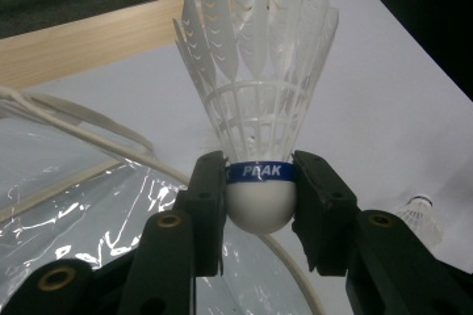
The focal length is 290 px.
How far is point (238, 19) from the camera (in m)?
0.08
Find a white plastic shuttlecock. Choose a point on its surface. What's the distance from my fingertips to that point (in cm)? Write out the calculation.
Where the fingertips would meet: at (255, 176), depth ≈ 11.4 cm
White plastic shuttlecock: at (415, 213), depth ≈ 39.8 cm
Ahead = object depth - fingertip depth = 39.8 - 11.4 = 28.4 cm
Right of the fingertips ≈ 25.0 cm
Down from the fingertips ≈ 7.1 cm
Straight-line distance = √(ahead² + right² + down²) = √(28.4² + 25.0² + 7.1²) = 38.5 cm
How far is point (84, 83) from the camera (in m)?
0.36
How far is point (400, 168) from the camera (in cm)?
42.9
